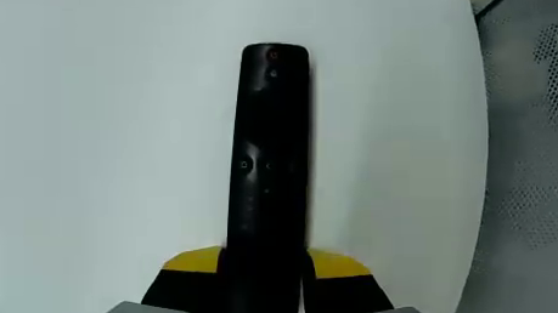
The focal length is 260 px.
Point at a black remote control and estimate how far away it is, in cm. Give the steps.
Location: (269, 174)
Opposite edges: (229, 182), (307, 188)
Size in the image = √((307 − 229)² + (188 − 182)²) = 78 px
Physical size ≈ 3.5 cm
Distance from the camera = focal length × physical size ÷ size in the image = 260 × 3.5 ÷ 78 = 11.7 cm
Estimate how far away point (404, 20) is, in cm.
15.8
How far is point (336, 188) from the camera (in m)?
0.131
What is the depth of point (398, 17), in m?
0.159
